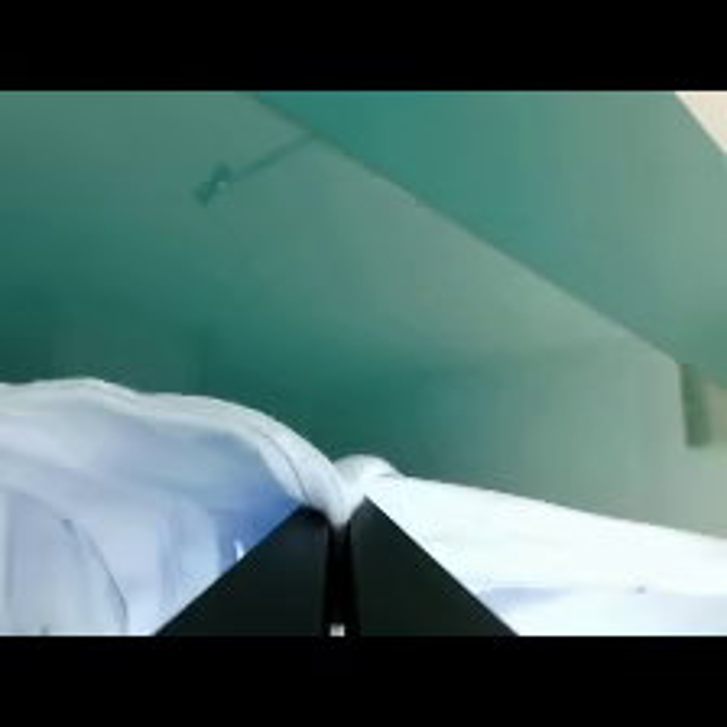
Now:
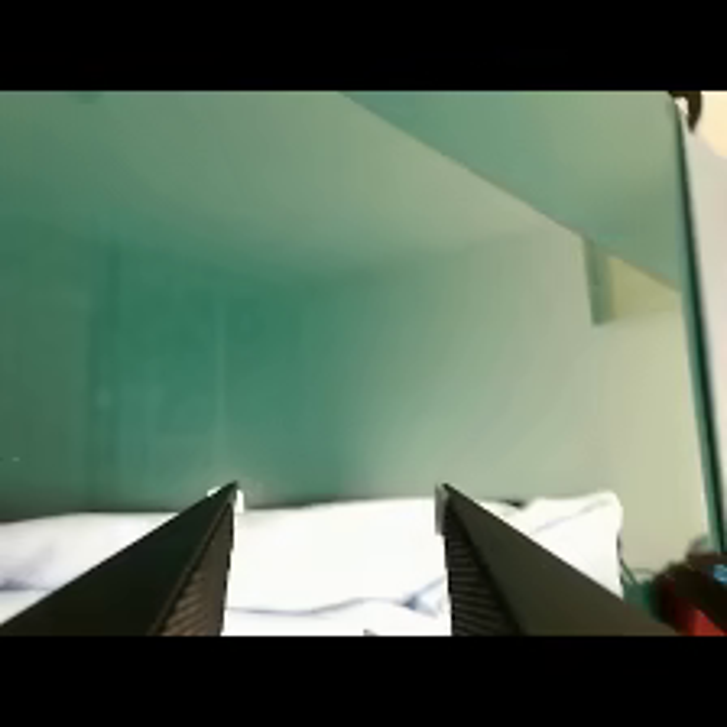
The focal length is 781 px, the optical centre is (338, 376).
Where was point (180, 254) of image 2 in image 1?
[314, 393]
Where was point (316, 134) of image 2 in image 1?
[446, 277]
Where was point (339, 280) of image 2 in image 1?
[459, 421]
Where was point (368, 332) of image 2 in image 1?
[484, 474]
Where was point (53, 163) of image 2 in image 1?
[211, 306]
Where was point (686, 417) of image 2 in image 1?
out of view
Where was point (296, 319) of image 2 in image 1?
[417, 459]
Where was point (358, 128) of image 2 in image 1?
[485, 271]
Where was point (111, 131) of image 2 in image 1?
[264, 276]
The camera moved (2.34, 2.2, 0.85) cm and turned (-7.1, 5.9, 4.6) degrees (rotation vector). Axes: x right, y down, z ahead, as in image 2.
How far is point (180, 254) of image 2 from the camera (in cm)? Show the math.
In image 1: (314, 393)
Lens distortion: small
With the camera's turn undone = (314, 393) rotated by (7.1, -5.9, -4.6) degrees = (230, 301)
Disparity in x = 230 - 180 = 50 px
Pixels from centre = 230 - 338 = -108 px
Depth = (focal length * move right - pixels from centre * move ahead) / disparity = (781 * 2.34 - (-108) * 0.85) / 50 = (1827.54 - (-91.8)) / 50 = 1919.34 / 50 = 38.4 cm
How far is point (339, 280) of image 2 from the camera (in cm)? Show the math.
In image 1: (459, 421)
Lens distortion: small
With the camera's turn undone = (459, 421) rotated by (7.1, -5.9, -4.6) degrees = (377, 318)
Disparity in x = 377 - 339 = 38 px
Pixels from centre = 377 - 338 = 39 px
Depth = (focal length * move right - pixels from centre * move ahead) / disparity = (781 * 2.34 - 39 * 0.85) / 38 = (1827.54 - 33.15) / 38 = 1794.39 / 38 = 47.2 cm
